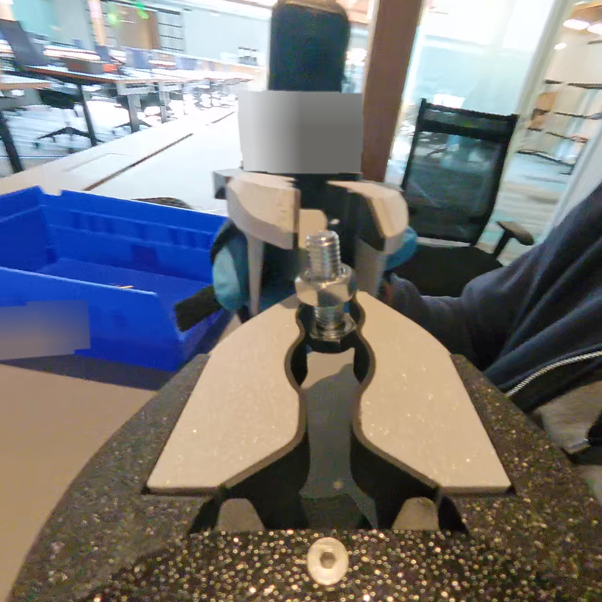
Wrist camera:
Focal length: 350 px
Check: the grey table @ x=9, y=450 nearer than 10 cm to camera? no
Camera-wise, pixel x=382, y=150 or the steel bolt @ x=322, y=247, which is closer? Reply in plain English. Between pixel x=382, y=150 and the steel bolt @ x=322, y=247, the one closer to the camera is the steel bolt @ x=322, y=247.
Distance of the hex nut @ x=323, y=289 from the lens? Reply in plain English. The distance between the lens and the hex nut @ x=323, y=289 is 9.9 cm.
How far off is pixel x=555, y=473 from whoever took this picture? Reply in plain English. As far as I can tell, pixel x=555, y=473 is 5.8 cm from the camera.
